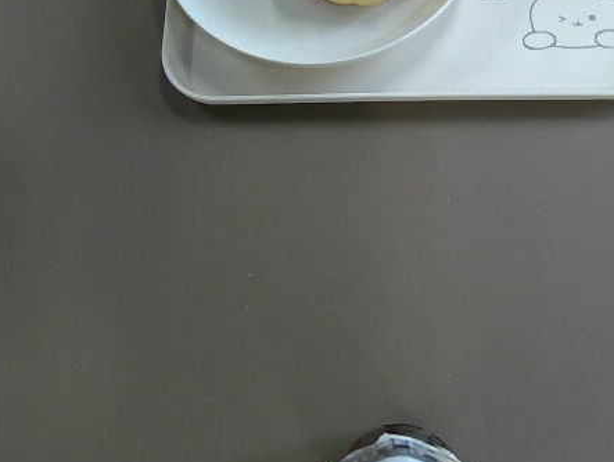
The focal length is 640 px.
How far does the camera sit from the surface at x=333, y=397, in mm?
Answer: 343 millimetres.
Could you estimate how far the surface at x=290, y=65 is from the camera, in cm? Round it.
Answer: 37 centimetres.
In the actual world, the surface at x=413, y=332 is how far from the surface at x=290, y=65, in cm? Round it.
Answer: 17 centimetres.
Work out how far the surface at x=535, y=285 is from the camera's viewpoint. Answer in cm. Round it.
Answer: 34 centimetres.
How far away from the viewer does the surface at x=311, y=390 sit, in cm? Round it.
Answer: 35 centimetres.
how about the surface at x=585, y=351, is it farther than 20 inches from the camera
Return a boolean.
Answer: False
